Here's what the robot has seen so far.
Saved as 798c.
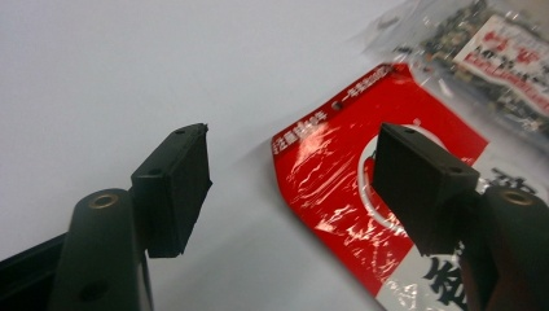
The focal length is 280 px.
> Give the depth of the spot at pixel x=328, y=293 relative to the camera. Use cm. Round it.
14 centimeters
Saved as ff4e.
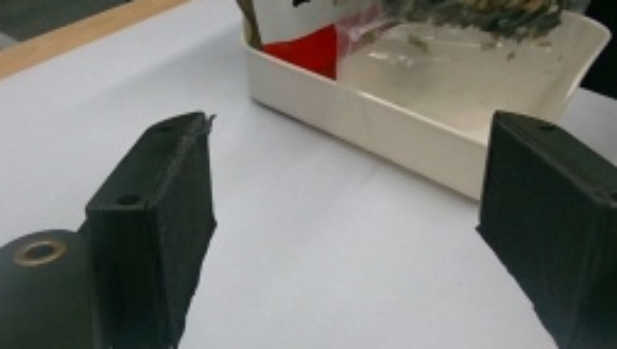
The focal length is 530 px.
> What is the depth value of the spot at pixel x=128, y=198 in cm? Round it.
8 centimeters
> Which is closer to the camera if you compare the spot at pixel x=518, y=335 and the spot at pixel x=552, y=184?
the spot at pixel x=552, y=184
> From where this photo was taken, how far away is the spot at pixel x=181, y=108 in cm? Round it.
40 centimeters
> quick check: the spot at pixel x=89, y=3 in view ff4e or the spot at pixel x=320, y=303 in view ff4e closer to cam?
the spot at pixel x=320, y=303 in view ff4e
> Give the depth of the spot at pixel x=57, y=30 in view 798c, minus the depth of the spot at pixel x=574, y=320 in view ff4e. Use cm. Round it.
12 centimeters
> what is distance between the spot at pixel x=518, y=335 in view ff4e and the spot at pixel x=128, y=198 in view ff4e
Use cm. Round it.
24 centimeters
